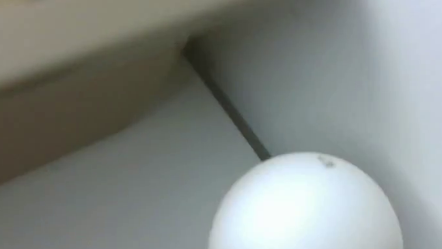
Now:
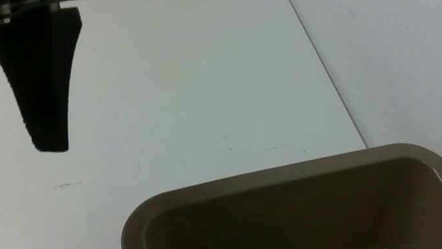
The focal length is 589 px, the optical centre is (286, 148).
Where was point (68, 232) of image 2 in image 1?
out of view
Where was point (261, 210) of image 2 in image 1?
out of view
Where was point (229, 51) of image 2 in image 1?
out of view
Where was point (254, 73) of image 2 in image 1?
out of view
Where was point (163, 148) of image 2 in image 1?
out of view
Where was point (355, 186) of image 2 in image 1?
out of view
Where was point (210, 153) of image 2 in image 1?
out of view
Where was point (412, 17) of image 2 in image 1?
out of view
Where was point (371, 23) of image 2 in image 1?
out of view
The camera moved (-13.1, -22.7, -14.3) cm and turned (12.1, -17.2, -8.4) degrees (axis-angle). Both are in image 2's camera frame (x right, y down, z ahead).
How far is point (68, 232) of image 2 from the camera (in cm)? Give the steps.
Same point in image 1: out of view, so can't triangulate
Estimated depth: about 47.0 cm
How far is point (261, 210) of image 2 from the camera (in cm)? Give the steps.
Same point in image 1: out of view, so can't triangulate
Estimated depth: about 40.9 cm
